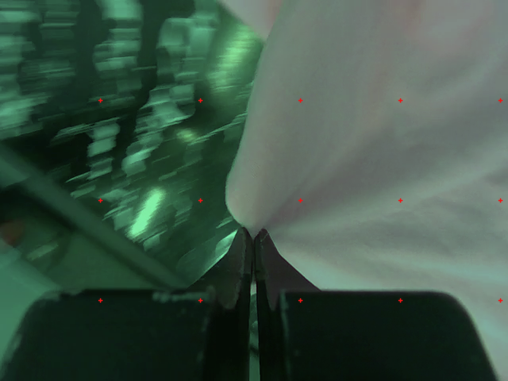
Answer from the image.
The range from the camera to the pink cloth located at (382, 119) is 18.7 cm.
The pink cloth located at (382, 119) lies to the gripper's right.
